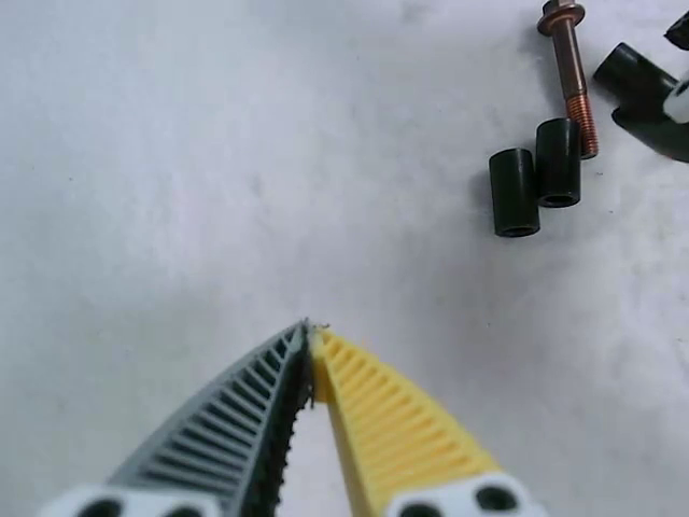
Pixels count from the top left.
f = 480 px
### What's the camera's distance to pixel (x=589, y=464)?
18.6 cm

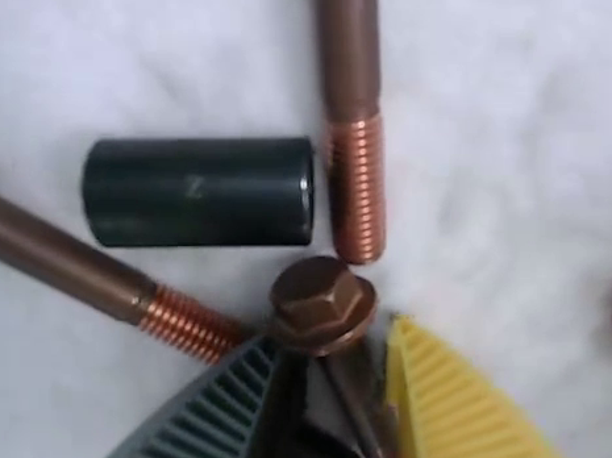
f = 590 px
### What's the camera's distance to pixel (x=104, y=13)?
9.6 cm

